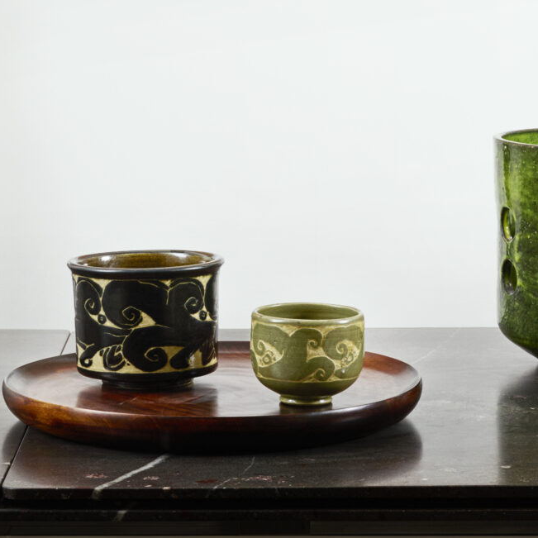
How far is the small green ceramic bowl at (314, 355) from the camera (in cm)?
144.0
